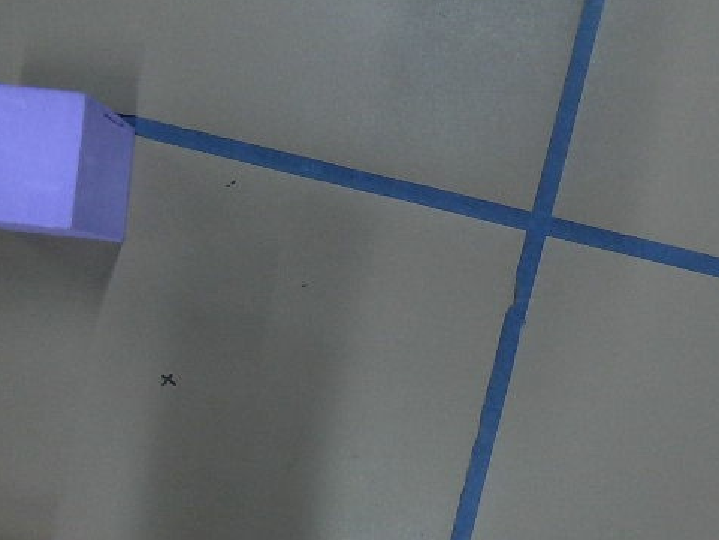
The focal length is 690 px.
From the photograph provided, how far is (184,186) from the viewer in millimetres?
363

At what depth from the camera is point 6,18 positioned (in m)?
0.371

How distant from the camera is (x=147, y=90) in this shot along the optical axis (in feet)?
1.202

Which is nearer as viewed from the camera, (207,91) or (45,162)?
(45,162)

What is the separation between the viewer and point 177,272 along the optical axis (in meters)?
0.361

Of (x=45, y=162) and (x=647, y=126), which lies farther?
(x=647, y=126)

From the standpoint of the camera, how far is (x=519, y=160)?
1.177ft

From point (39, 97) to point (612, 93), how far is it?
0.275 m

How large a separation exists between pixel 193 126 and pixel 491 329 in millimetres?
187

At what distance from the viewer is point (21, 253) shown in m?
0.364

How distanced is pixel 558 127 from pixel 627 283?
0.289 ft

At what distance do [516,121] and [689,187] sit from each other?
0.315ft

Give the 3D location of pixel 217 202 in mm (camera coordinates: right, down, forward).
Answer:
(-73, -35, 362)

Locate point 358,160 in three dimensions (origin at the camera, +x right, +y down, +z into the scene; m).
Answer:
(-0.001, -0.056, 0.361)

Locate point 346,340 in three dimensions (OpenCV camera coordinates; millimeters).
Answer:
(-7, 36, 356)

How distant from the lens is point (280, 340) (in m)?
0.357

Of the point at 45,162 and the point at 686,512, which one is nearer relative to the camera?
the point at 45,162

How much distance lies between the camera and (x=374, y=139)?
36.2cm

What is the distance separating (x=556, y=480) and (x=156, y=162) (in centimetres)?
26.5

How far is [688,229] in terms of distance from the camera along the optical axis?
0.355m

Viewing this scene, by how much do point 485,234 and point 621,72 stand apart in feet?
0.360
